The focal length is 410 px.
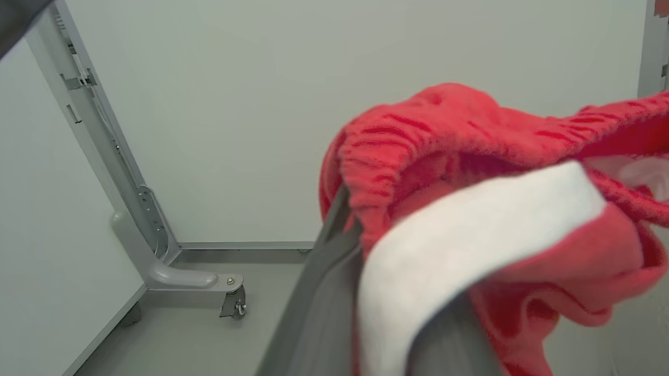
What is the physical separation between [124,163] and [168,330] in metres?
0.358

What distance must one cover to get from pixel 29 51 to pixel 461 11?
0.682 meters

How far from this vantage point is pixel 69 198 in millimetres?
731

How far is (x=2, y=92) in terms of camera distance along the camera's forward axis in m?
0.618

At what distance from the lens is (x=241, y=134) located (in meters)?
0.795

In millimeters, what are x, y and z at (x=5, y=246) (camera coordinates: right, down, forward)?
(-485, 86, 634)

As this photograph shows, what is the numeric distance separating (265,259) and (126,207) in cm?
32.4

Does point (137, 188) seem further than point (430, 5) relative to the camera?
Yes

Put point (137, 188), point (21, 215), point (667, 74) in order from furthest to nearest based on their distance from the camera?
point (137, 188), point (21, 215), point (667, 74)

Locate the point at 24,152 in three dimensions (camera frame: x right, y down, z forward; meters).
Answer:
(-0.482, -0.056, 0.656)

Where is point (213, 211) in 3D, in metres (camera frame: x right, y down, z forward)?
(-0.263, 0.051, 0.923)

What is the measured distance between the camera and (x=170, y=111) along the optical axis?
811 millimetres

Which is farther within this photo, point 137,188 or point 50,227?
point 137,188

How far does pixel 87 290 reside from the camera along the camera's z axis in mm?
766

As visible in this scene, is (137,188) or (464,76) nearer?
(464,76)

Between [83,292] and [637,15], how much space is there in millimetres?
995

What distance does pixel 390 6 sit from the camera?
598mm

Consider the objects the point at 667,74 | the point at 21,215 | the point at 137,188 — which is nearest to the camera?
the point at 667,74

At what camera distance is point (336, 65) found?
67.2 centimetres

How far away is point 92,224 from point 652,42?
96.7 centimetres

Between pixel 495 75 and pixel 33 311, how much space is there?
81.2 cm

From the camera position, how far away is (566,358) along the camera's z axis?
624 millimetres

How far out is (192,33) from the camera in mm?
710
